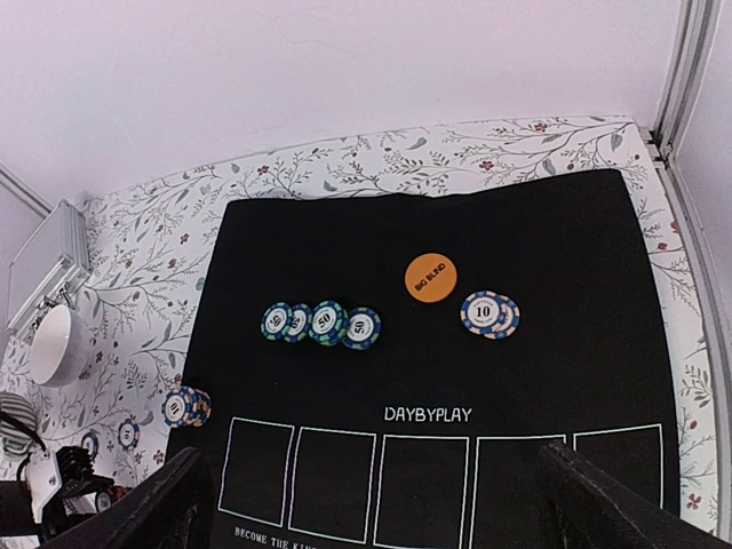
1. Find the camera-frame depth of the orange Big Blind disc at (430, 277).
357 mm
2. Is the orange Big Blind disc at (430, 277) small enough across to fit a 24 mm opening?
No
